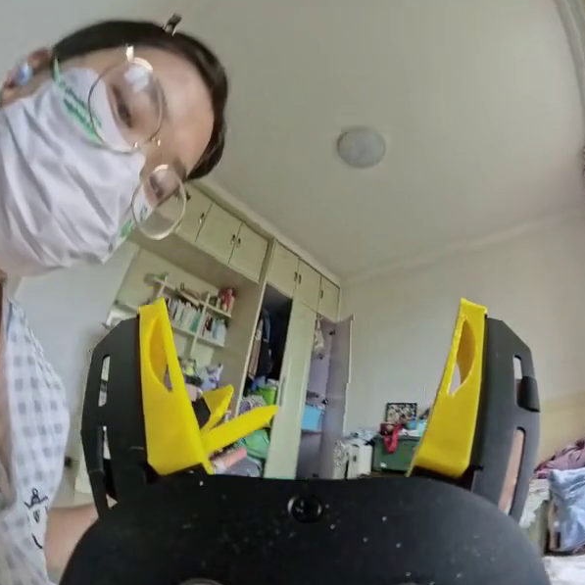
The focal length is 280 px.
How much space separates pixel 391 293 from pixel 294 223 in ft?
5.696

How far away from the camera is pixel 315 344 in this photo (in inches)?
158.76

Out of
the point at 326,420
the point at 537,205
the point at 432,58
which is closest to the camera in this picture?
the point at 432,58

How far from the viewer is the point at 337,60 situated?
1.791 m

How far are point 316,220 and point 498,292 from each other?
247.0cm

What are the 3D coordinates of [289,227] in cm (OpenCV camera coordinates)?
(-4.3, -87.8, 371.9)

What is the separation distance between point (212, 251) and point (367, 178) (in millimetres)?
1933

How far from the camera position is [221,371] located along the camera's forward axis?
3.214 metres

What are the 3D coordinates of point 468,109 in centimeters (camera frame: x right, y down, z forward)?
(155.3, -165.3, 186.5)

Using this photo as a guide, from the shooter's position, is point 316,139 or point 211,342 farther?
point 211,342

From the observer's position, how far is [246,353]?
3092mm

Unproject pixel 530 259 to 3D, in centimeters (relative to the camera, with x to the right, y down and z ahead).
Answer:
(292.1, -42.6, 264.6)

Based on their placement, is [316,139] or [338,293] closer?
[316,139]

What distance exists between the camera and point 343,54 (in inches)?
68.37

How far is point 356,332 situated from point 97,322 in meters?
3.406

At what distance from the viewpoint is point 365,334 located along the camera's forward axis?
3.912 m

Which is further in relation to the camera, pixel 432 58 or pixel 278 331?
pixel 278 331

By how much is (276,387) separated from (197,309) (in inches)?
53.96

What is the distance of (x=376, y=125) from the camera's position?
226.0cm

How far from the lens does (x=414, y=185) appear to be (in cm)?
277.3

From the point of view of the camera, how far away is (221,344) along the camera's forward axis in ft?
11.342

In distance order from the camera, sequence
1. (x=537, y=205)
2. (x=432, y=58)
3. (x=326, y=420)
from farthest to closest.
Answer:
1. (x=326, y=420)
2. (x=537, y=205)
3. (x=432, y=58)

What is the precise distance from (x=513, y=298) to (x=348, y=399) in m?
2.503
